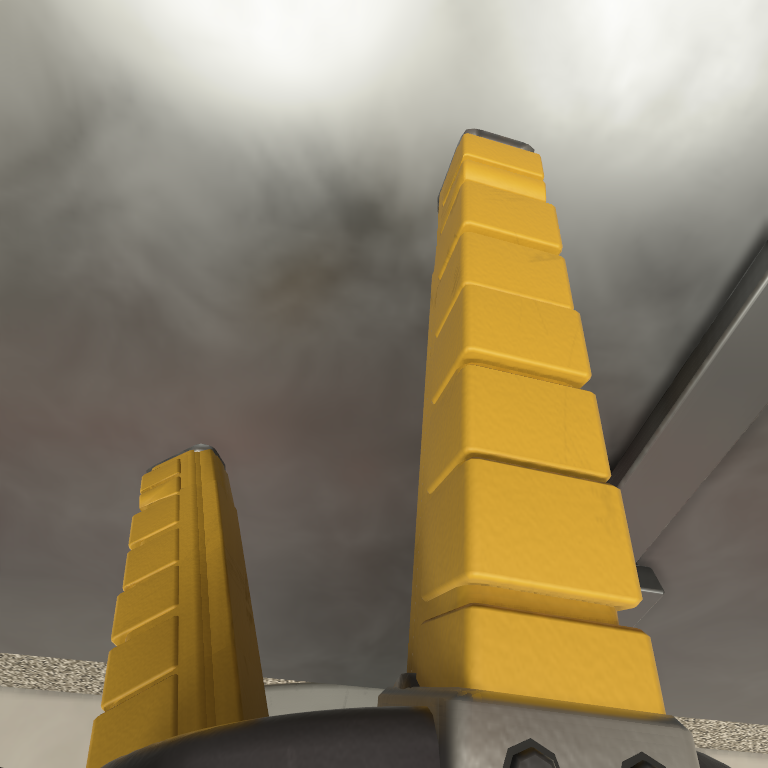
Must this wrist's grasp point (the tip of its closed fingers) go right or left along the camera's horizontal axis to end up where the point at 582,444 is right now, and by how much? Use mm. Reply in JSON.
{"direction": "right", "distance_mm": 18}

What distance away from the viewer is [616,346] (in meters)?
0.173

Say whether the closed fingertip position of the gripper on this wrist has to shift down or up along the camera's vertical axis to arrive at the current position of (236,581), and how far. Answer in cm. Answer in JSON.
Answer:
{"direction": "down", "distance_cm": 3.5}

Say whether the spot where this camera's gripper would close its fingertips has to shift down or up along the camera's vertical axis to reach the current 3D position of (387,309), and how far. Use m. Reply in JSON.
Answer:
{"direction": "up", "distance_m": 0.037}

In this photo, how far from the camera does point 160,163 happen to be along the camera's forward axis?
0.140m

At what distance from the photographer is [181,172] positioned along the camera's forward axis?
0.464 feet

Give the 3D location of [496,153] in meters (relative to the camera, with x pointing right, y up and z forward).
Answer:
(0.021, 0.043, 0.085)

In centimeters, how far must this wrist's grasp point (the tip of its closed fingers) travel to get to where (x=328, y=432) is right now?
6.4

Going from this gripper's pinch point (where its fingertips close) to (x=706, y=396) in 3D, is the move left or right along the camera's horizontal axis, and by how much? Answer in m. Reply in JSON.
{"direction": "right", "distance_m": 0.119}

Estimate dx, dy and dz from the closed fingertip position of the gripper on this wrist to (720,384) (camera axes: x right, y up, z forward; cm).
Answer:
(12.2, 0.9, 2.9)

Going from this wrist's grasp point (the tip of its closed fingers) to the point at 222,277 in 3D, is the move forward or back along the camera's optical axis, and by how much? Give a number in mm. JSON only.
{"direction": "forward", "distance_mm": 19}

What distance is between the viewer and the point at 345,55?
12.5 centimetres

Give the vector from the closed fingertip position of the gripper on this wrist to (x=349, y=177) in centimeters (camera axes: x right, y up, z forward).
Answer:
(-1.5, 7.4, 0.1)

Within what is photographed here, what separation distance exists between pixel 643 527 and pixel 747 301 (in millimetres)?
113

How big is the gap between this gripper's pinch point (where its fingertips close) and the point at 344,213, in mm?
67

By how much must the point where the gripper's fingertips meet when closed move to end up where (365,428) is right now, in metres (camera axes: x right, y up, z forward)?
(-0.012, -0.010, 0.055)

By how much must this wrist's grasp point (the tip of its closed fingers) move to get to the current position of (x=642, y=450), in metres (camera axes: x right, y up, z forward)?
(0.104, -0.018, 0.049)

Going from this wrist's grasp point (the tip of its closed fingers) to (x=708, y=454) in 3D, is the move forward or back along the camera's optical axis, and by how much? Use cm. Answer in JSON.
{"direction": "forward", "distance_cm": 4.8}

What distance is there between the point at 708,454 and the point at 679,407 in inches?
1.23

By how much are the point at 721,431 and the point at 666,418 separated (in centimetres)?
2.4
